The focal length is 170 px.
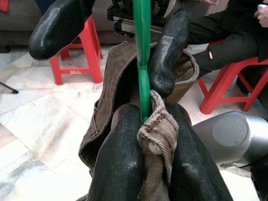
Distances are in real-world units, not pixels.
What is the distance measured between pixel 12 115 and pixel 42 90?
24.3 centimetres

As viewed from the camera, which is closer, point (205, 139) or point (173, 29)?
point (173, 29)

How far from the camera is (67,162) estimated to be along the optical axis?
2.831 feet

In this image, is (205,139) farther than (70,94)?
No

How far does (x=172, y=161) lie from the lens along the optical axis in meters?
0.06

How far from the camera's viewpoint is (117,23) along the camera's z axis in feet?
0.51

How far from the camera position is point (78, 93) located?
3.834 ft

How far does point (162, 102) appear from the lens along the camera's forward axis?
0.233 feet

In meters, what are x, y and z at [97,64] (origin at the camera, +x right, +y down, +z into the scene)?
(-0.268, -0.252, 1.160)

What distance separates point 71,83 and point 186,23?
1.23 metres

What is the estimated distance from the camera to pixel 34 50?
9.8 centimetres

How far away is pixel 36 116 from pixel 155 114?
3.739ft

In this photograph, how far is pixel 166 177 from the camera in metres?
0.06

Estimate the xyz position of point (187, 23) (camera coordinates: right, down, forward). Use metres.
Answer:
(0.033, -0.049, 0.105)

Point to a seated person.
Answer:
(234, 37)

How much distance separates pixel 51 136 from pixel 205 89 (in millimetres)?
964

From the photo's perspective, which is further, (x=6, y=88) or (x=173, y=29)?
(x=6, y=88)

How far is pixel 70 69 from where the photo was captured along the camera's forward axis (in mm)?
1144
